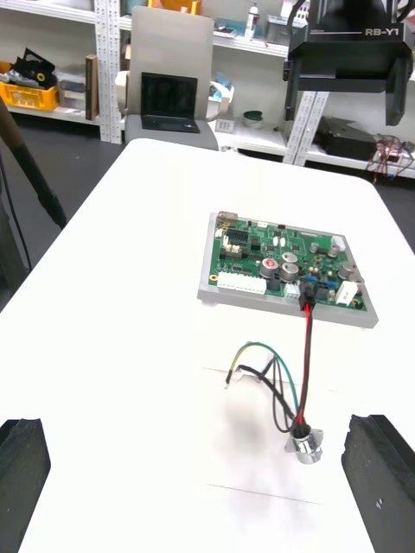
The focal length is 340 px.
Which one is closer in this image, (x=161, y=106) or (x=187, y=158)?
(x=187, y=158)

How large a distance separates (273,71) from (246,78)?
0.193 m

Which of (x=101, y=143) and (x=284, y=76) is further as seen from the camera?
(x=101, y=143)

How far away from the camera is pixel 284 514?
342mm

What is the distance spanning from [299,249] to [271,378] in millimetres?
175

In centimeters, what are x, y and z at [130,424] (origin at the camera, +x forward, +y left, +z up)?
(38.6, 8.5, -17.1)

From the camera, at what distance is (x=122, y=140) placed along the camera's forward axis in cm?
245.2

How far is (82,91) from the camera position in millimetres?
2383

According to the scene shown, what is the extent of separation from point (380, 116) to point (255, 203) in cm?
236.8

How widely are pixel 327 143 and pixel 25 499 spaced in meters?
2.778

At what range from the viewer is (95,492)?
1.085 feet

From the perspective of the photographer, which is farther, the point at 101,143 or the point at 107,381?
the point at 101,143

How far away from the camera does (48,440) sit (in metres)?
0.360

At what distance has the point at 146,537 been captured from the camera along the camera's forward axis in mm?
311

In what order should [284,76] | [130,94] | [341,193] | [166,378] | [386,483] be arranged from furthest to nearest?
[130,94], [341,193], [166,378], [284,76], [386,483]

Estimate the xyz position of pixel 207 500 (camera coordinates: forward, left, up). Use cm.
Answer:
(34.1, -0.2, -22.9)

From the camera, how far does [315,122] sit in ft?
7.788

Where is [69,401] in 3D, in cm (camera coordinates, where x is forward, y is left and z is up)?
(39.5, 15.8, -14.8)

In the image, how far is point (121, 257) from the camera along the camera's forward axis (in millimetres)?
606

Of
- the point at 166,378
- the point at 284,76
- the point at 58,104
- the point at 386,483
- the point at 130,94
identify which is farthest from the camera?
the point at 58,104

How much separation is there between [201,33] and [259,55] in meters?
0.896

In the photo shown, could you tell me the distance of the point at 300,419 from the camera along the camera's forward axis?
344 mm

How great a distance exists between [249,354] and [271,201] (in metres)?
0.496
